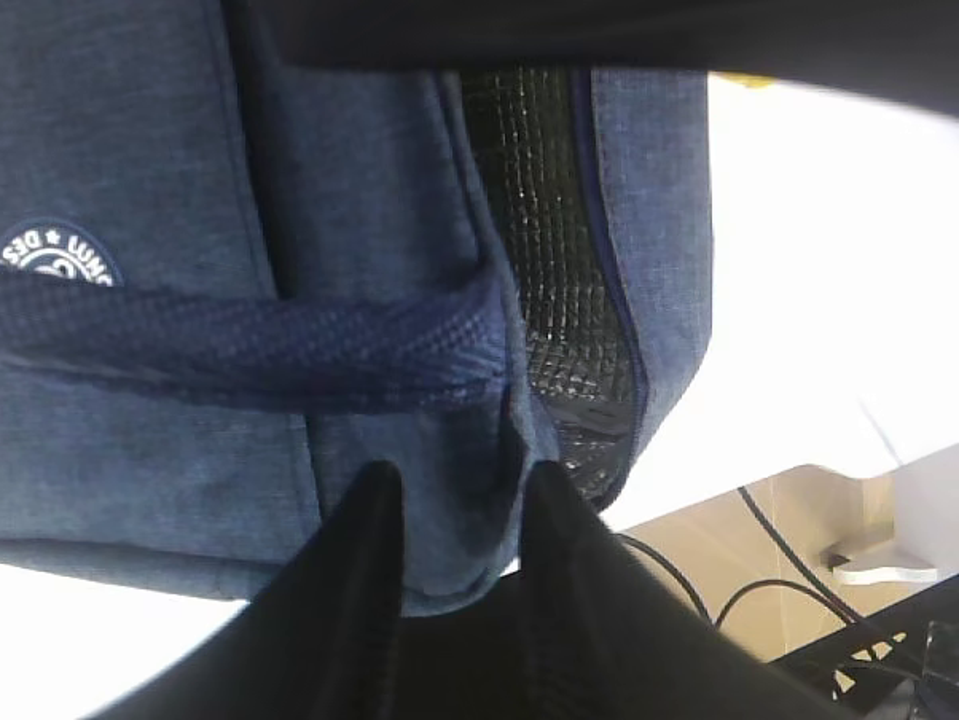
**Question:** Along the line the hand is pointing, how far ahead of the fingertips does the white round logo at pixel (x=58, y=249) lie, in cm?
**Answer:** 6.5 centimeters

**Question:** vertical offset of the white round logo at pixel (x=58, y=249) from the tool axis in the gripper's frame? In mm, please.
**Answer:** Up 23 millimeters

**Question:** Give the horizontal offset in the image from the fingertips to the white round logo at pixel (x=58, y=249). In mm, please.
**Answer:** Left 89 millimeters

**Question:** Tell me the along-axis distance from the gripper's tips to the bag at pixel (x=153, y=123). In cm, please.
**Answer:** 6.0 centimeters

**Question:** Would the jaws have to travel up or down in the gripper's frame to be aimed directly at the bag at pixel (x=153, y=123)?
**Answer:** Up

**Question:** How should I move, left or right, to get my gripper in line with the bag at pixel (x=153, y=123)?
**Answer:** Left

